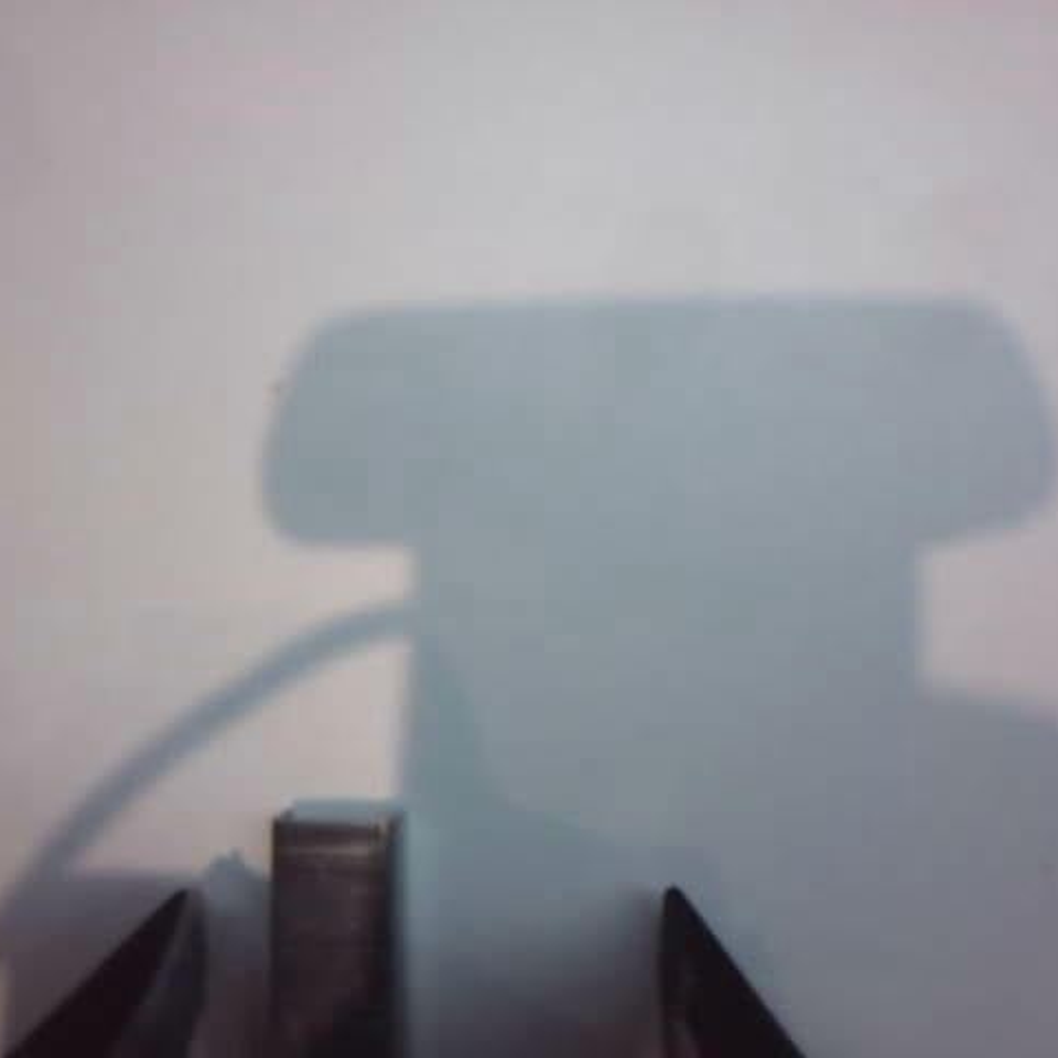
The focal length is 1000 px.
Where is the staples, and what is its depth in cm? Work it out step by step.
Location: (333, 940)
Edges: (272, 929), (395, 930)
Size in pixels = sqrt((395 - 272)**2 + (930 - 929)**2) = 123 px
True size ~ 1.2 cm
Depth = focal length * true size / size in pixels = 1000 * 1.2 / 123 = 9.8 cm
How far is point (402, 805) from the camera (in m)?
0.103
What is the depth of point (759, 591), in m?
0.100
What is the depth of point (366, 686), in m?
0.103
